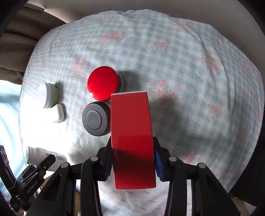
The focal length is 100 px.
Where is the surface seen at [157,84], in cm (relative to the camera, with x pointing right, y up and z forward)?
(4.1, 4.7, 15.8)

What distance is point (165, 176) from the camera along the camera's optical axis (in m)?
0.061

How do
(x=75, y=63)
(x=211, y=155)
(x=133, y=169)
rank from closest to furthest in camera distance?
(x=133, y=169) < (x=211, y=155) < (x=75, y=63)

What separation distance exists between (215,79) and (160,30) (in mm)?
139

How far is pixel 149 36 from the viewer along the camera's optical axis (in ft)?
0.500

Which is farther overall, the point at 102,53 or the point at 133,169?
the point at 102,53

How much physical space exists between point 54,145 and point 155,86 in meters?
0.334

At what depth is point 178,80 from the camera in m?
0.148

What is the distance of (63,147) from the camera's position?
0.232 metres

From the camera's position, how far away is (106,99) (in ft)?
0.500

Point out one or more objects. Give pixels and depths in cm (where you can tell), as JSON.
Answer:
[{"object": "glossy red box", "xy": [132, 124], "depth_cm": 9.8}, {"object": "black-lidded jar", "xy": [95, 118], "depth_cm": 14.7}, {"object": "bottle", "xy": [41, 156]}]

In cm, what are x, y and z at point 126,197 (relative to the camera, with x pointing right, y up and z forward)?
(-1.8, -21.5, 19.8)

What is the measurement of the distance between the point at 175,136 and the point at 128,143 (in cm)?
10.4

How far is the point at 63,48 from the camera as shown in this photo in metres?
0.203

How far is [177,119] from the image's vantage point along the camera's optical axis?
0.160 meters

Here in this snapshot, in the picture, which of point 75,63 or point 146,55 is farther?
point 75,63

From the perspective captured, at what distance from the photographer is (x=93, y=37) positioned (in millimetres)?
178

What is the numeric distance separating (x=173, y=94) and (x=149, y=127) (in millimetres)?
89
